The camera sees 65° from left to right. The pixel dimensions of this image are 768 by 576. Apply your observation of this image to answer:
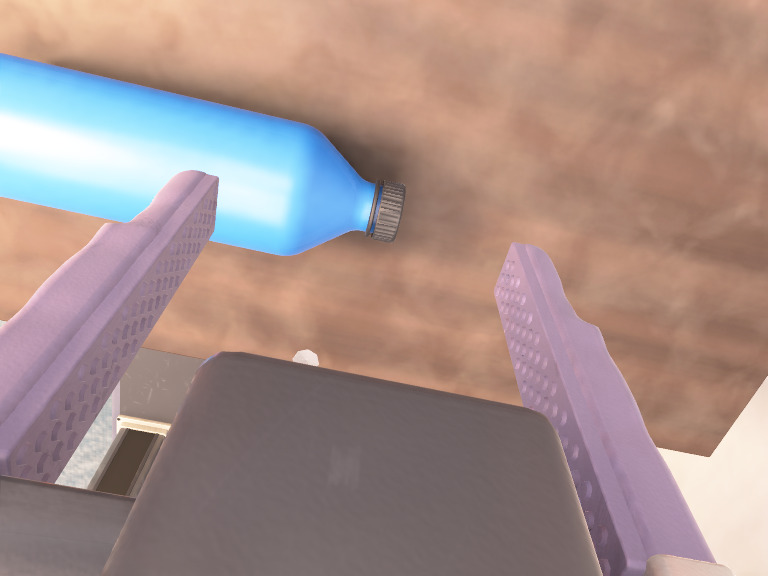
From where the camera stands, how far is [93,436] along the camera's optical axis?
1456 mm

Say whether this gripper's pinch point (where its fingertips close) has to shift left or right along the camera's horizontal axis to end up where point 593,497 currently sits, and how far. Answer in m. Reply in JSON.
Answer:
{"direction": "right", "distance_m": 0.039}

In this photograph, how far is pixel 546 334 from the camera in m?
0.128

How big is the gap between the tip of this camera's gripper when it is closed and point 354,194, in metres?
0.141

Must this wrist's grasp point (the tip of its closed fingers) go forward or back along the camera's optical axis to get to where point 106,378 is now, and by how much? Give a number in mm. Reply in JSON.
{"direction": "back", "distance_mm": 65}

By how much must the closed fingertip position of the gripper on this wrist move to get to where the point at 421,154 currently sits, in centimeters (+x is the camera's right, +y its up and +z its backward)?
(2.7, 6.1, -17.3)

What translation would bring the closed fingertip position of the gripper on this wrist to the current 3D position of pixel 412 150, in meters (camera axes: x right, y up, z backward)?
(0.022, 0.063, -0.172)

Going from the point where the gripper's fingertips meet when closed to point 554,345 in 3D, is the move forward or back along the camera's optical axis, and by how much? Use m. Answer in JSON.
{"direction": "back", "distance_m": 0.043}

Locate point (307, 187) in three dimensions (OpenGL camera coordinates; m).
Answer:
(-0.036, 0.048, -0.286)

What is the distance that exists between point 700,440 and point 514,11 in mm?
336

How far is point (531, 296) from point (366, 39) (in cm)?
21.8

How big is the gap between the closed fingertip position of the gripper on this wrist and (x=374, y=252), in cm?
20.6

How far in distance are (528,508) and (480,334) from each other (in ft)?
1.198

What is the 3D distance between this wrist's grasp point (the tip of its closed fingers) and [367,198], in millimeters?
144

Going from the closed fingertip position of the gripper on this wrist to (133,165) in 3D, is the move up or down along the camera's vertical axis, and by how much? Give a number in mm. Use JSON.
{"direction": "up", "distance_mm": 42}

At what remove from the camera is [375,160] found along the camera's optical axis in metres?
0.344

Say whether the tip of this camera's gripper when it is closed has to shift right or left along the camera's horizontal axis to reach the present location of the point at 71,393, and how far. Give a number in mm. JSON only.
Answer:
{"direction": "left", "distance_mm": 40}

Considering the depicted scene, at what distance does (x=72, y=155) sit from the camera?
0.275 metres

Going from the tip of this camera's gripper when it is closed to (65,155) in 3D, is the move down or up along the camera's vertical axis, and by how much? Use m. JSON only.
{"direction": "up", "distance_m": 0.046}

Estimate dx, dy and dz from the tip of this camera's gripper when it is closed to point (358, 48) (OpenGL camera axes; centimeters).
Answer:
(-0.7, 11.0, -14.5)
